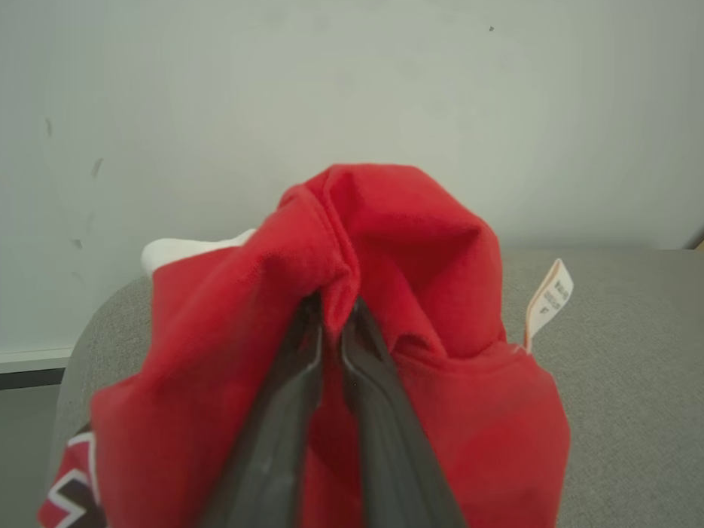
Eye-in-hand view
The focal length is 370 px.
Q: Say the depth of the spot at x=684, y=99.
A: 46.6 centimetres
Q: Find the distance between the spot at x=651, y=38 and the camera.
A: 39.8 centimetres
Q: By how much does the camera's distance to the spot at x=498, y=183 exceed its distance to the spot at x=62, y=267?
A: 9.8 centimetres
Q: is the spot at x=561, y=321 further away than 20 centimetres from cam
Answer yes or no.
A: yes
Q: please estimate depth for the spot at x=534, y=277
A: 34.2 centimetres
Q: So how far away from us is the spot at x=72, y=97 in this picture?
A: 29.4 centimetres
